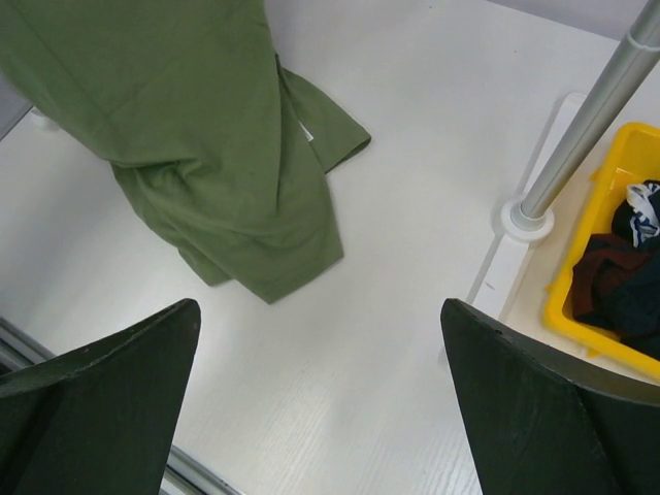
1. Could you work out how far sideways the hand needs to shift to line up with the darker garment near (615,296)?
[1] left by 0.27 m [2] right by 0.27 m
[2]
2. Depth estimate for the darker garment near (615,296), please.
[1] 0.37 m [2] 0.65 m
[1]
